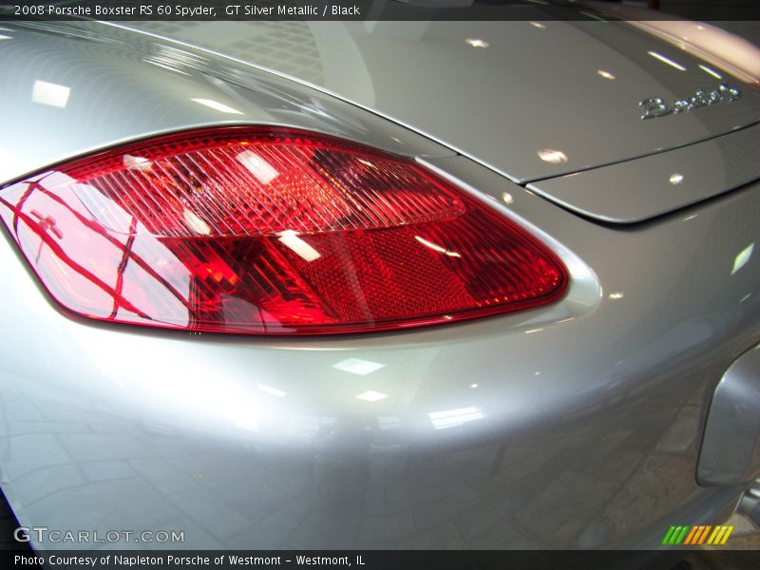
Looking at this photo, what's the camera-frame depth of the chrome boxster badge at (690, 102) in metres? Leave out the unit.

1.69

